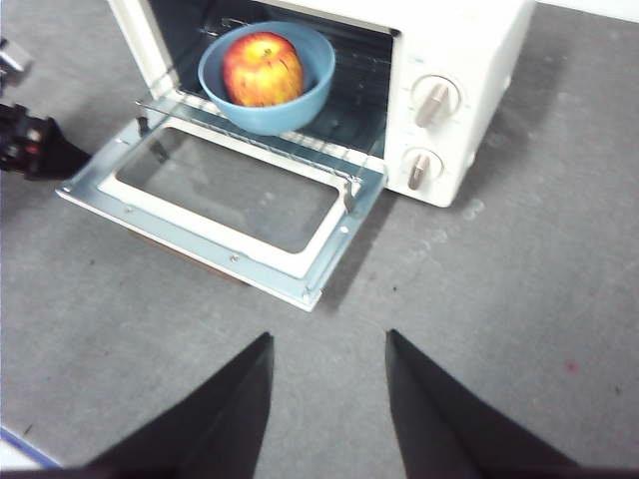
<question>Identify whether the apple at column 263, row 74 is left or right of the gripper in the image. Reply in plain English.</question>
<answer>To grasp the apple at column 263, row 74, the jaws have to slide left.</answer>
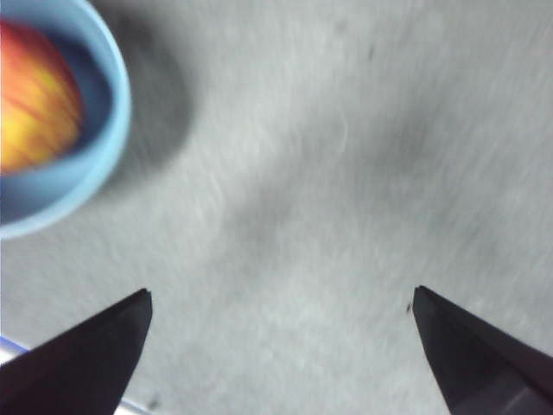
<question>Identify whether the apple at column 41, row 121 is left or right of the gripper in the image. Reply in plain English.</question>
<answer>To grasp the apple at column 41, row 121, the jaws have to slide left.</answer>
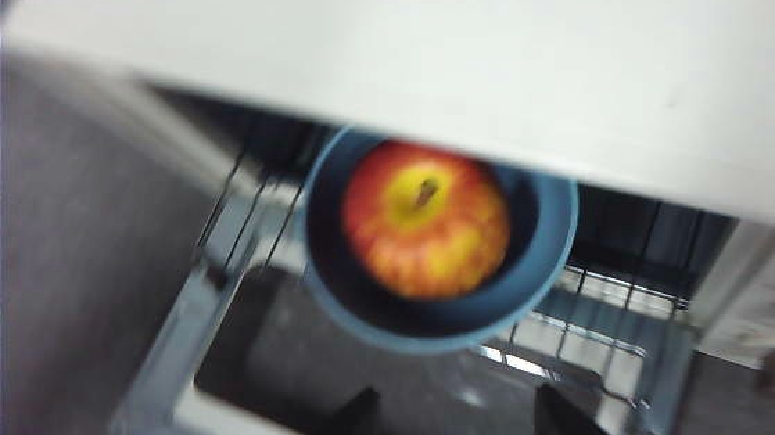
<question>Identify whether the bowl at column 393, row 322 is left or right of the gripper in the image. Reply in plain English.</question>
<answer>To grasp the bowl at column 393, row 322, the jaws have to slide left.</answer>
